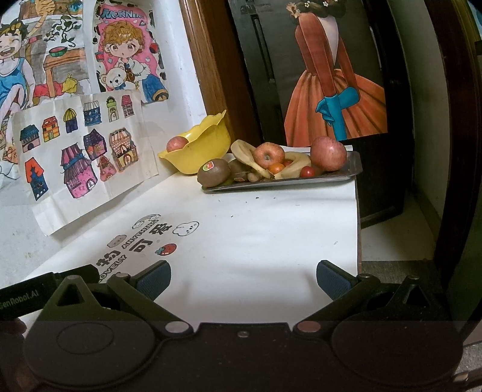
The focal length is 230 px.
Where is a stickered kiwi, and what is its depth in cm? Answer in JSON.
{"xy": [214, 172], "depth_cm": 40.2}
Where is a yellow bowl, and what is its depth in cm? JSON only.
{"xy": [208, 151], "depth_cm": 53.6}
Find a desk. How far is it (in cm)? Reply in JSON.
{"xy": [271, 229], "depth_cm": 27.5}
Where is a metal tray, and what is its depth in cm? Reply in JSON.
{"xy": [346, 178], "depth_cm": 32.5}
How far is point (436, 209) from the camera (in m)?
0.976
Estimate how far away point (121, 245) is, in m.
0.323
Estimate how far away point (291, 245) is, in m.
0.239
